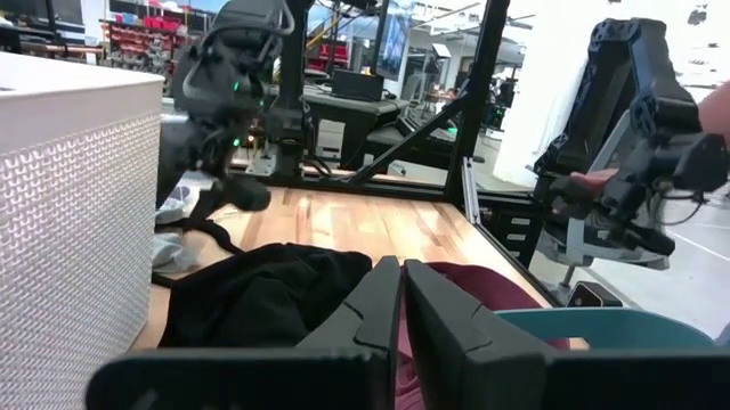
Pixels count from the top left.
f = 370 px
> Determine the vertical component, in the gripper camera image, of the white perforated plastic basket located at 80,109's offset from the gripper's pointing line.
Up 4.0 centimetres
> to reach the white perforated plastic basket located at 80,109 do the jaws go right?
No
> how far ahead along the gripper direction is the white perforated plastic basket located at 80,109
9.5 centimetres
